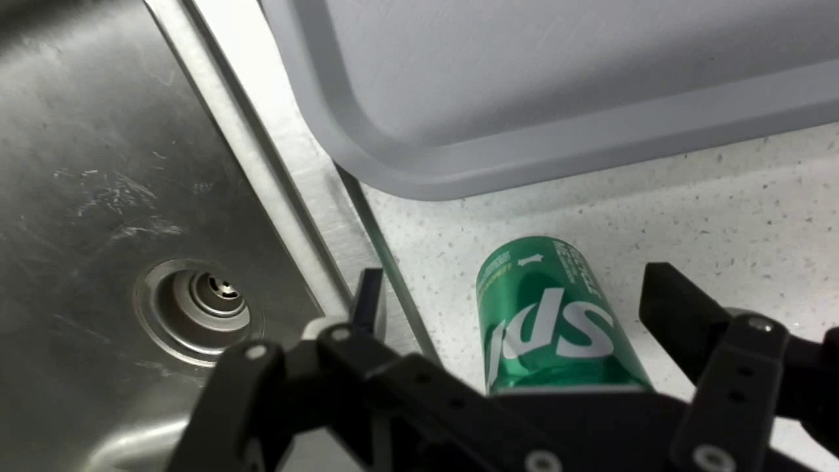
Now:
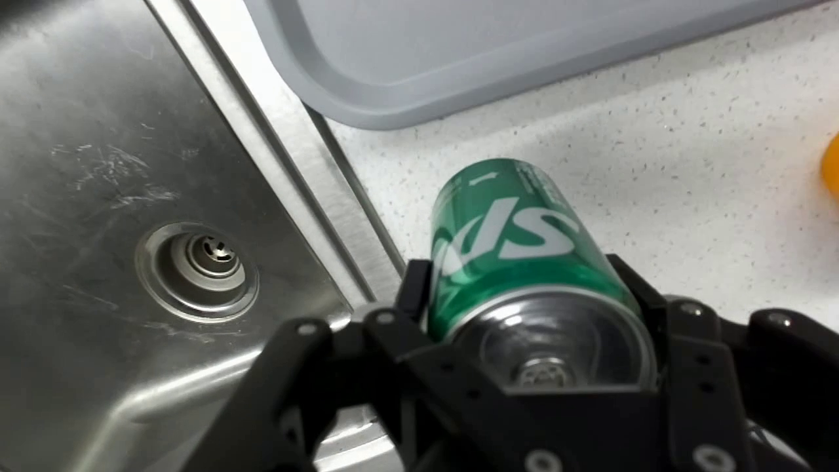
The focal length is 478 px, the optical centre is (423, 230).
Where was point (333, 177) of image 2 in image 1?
[359, 245]
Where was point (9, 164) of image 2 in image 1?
[8, 184]
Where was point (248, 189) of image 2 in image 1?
[262, 230]
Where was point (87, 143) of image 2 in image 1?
[93, 168]
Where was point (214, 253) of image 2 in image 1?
[219, 289]
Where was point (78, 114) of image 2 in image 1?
[86, 137]
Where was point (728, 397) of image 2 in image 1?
on the gripper
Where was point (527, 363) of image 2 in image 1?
out of view
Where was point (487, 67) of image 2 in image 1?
[558, 137]
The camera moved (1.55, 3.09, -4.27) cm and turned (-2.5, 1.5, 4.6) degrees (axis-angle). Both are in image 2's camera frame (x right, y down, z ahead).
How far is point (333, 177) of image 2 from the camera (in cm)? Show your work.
Same point in image 1: (359, 245)
Lens distortion: small
Without the rotation = (359, 245) rotated by (2.5, -1.5, -4.6) degrees = (347, 230)
Parallax in y = 230 − 177 = 53 px
Pixels from centre = 230 − 230 = 0 px
Depth = (focal length × move down − pixels from centre × move ahead) ÷ parallax = (478 × 3.09 − 0 × (-4.27)) ÷ 53 = (1477.02 − 0) ÷ 53 = 1477.02 ÷ 53 = 27.9 cm
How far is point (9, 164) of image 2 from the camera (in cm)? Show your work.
Same point in image 1: (8, 184)
Lens distortion: small
Without the rotation = (8, 184) rotated by (2.5, -1.5, -4.6) degrees = (-19, 196)
Parallax in y = 196 − 164 = 32 px
Pixels from centre = 196 − 230 = -34 px
Depth = (focal length × move down − pixels from centre × move ahead) ÷ parallax = (478 × 3.09 − (-34) × (-4.27)) ÷ 32 = (1477.02 − 145.18) ÷ 32 = 1331.84 ÷ 32 = 41.6 cm
